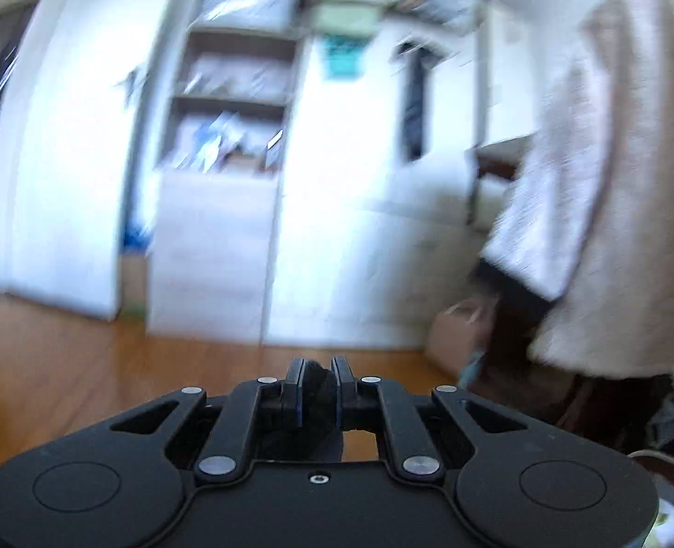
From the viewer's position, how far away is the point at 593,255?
0.363 m

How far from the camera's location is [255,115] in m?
1.353

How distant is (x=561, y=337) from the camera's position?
0.404 metres

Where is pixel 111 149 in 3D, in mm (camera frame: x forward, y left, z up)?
(1144, 921, 525)

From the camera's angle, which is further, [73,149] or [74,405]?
[73,149]

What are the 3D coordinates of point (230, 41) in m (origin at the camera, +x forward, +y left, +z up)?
(1.219, 0.446, 1.030)

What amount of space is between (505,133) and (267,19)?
1.168 metres

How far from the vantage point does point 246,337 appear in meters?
1.241

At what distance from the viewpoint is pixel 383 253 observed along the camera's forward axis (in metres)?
1.323

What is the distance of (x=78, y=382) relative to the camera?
0.691 meters

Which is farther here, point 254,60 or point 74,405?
point 254,60

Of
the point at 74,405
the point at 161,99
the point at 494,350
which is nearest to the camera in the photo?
the point at 74,405

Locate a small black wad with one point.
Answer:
[316,382]

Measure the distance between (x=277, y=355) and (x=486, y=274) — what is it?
0.864m

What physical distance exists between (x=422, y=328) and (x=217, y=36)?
1.536m

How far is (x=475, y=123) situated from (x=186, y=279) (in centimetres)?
136.2

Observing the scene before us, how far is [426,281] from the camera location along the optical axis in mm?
1380

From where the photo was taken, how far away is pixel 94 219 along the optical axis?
45.97 inches
